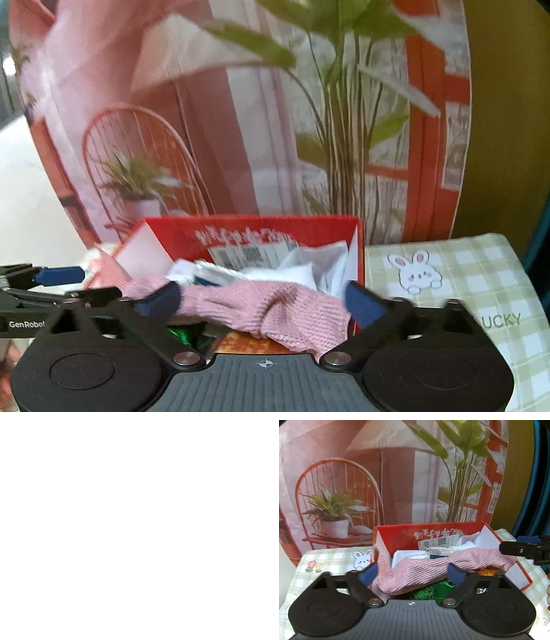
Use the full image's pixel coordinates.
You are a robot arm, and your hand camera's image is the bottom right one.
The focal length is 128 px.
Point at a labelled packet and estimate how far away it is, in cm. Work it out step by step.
Location: (436, 542)
Edge pixels: (418, 546), (459, 539)
Size in the image = sqrt((459 - 418)**2 + (546 - 539)**2) = 42 px
True size ~ 11.7 cm
Distance from the camera = focal length * true size / size in the image = 128 * 11.7 / 42 = 35.7 cm
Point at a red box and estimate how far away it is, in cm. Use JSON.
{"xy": [401, 536], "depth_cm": 31.6}
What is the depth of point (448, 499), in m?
0.457
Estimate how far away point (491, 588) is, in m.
0.065
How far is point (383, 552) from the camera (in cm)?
29.4
